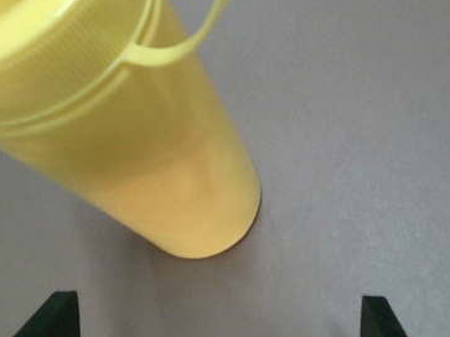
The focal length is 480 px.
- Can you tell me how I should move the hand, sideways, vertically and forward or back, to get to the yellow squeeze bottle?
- The displacement from the fingertips to the yellow squeeze bottle in the end-effector frame is 3.5 centimetres to the left, 9.2 centimetres up and 6.6 centimetres back.
